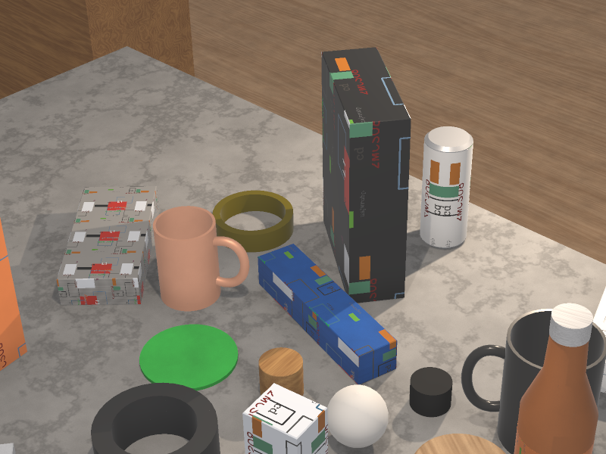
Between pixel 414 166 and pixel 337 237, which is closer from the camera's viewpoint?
pixel 337 237

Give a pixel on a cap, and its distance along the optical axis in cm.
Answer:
(430,392), 107.8 cm

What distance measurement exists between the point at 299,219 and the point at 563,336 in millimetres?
571

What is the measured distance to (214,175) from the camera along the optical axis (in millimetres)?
1454

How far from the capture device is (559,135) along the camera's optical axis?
295.9 centimetres

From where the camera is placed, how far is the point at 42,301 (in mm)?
1249

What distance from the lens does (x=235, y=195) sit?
1.371 meters

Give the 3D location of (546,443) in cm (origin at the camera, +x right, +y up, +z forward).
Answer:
(18.5, -16.5, 88.1)

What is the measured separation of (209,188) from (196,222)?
0.641ft

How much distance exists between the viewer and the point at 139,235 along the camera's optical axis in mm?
1286

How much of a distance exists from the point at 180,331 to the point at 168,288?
51 millimetres

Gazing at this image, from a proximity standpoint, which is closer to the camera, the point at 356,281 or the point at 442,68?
the point at 356,281

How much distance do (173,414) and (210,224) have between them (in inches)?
9.37

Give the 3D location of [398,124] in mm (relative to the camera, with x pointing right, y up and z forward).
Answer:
(92, 99, 1118)

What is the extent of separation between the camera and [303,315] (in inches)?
46.82

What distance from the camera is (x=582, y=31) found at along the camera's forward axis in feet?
11.365

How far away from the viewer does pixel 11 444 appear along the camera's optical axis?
1053 millimetres

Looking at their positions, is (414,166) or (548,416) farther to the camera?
(414,166)
